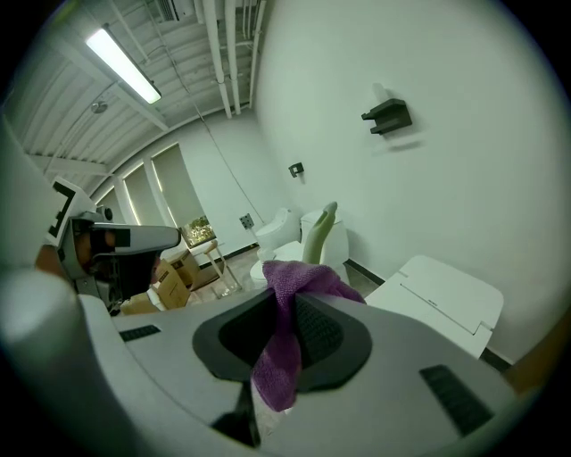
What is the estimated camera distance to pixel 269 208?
254.9 cm

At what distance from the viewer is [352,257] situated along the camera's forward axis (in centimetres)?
116.3

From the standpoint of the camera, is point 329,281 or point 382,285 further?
point 382,285

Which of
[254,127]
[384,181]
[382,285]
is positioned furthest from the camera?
[254,127]

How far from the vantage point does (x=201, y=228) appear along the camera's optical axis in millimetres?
2468

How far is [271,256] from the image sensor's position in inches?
38.66

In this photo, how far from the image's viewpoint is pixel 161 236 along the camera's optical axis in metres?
0.12

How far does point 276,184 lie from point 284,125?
48.07 inches

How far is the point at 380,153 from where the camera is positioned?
1.700 ft

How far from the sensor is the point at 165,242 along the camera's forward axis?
127mm

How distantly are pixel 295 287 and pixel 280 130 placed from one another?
182.1 cm

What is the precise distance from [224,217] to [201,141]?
4.983 feet

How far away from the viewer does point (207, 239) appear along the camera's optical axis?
100.34 inches

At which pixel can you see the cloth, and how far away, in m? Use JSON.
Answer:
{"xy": [284, 349], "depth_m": 0.092}

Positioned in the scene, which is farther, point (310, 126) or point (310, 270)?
point (310, 126)

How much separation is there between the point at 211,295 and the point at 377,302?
6.235 ft

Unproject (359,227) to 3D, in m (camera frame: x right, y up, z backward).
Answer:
(0.533, -0.003, -0.919)

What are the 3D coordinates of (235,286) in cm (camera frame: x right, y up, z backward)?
(-65.1, -77.0, -161.2)

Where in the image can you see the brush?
(318, 235)
